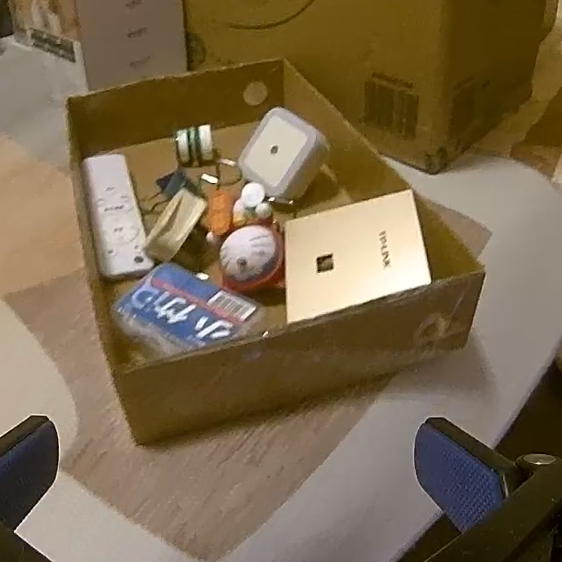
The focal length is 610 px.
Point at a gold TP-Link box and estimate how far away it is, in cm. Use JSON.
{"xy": [354, 257], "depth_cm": 36.8}
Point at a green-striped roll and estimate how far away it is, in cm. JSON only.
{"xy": [196, 140], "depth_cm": 52.4}
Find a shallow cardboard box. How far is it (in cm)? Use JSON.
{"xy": [305, 359], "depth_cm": 32.2}
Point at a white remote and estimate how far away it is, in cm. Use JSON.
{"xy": [114, 214], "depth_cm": 46.3}
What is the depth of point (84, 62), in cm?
57.6
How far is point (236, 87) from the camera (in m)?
0.57
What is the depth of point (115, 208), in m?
0.47
